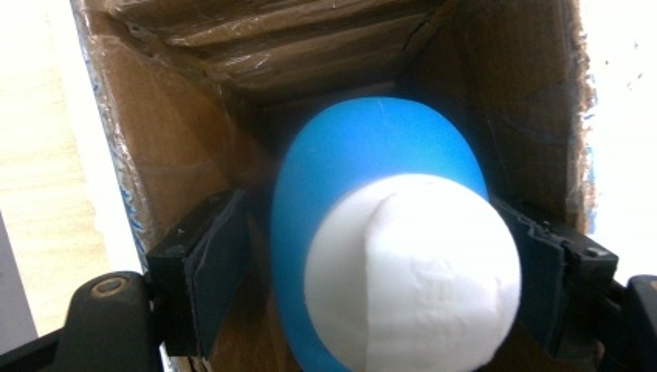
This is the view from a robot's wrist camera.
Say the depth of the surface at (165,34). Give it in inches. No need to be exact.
Around 4 in
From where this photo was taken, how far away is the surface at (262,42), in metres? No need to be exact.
Around 0.12 m
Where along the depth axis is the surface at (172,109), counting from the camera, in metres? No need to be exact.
Around 0.10 m
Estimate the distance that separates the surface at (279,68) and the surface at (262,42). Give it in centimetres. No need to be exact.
Around 3 cm
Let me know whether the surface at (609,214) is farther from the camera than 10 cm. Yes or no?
Yes
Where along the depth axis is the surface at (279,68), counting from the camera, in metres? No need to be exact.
Around 0.15 m
